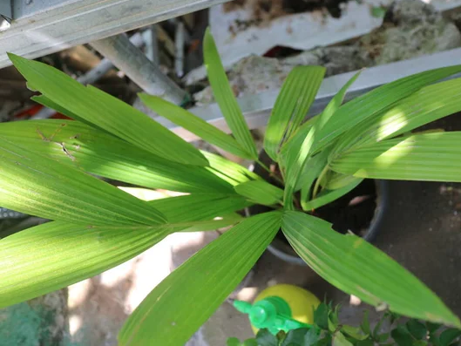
From this vantage point, how far off is the plant stem at (319,181)? -> 0.83m
Check which of the green bottle cap at (270,315) and the long narrow leaf at (106,111) is farther from the camera. -> the green bottle cap
distance from camera to point (329,30)? -> 1.12m
Give an estimate of the distance between the green bottle cap at (270,315) and point (235,144). -> 0.28m
Quick one: depth of the black plastic pot at (336,213)? -> 0.95m
Tell me the distance from the viewpoint to point (371,293). -> 0.55m
Calculate the distance from the long narrow leaf at (106,111) to the plant stem at (319,181). -> 0.33m
Check: point (235,144) nearer than 2m to camera? Write 1 for yes and 0 for no. -> 1
